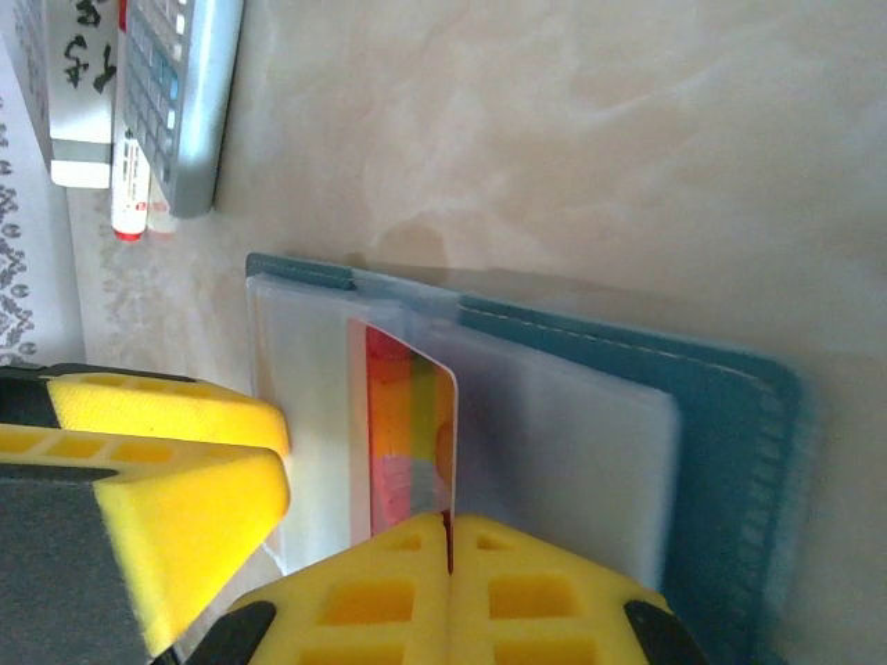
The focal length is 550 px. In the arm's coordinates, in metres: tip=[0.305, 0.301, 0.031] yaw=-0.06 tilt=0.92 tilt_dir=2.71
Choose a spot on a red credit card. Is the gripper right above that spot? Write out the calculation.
Red credit card: pixel (413, 416)
Where the gripper would land: (503, 519)
Offset right in the image ≈ -0.024 m
Offset up in the image ≈ 0.015 m
Image right, in the arm's axes = (cos(yaw), sin(yaw)) = (cos(-0.06), sin(-0.06)) = (0.998, -0.060)
Image up, in the arm's axes = (-sin(yaw), cos(yaw)) = (0.060, 0.998)
Move = offset right × image right + offset up × image up = -0.024 × (0.998, -0.060) + 0.015 × (0.060, 0.998) = (-0.023, 0.016) m
New position = tip + move = (0.305, 0.301) + (-0.023, 0.016) = (0.282, 0.317) m
Distance to move = √((-0.023)² + 0.016²) = 0.028 m
Lined up (within 0.02 m)? 0.028 ≥ 0.02, so no
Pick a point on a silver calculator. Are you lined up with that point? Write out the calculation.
Silver calculator: pixel (180, 83)
Where the gripper would land: (503, 519)
Offset right in the image ≈ -0.133 m
Offset up in the image ≈ 0.104 m
Image right, in the arm's axes = (cos(yaw), sin(yaw)) = (cos(-0.06), sin(-0.06)) = (0.998, -0.060)
Image up, in the arm's axes = (-sin(yaw), cos(yaw)) = (0.060, 0.998)
Move = offset right × image right + offset up × image up = -0.133 × (0.998, -0.060) + 0.104 × (0.060, 0.998) = (-0.126, 0.112) m
New position = tip + move = (0.305, 0.301) + (-0.126, 0.112) = (0.179, 0.413) m
Distance to move = √((-0.126)² + 0.112²) = 0.169 m
Lined up (within 0.02 m)? 0.169 ≥ 0.02, so no
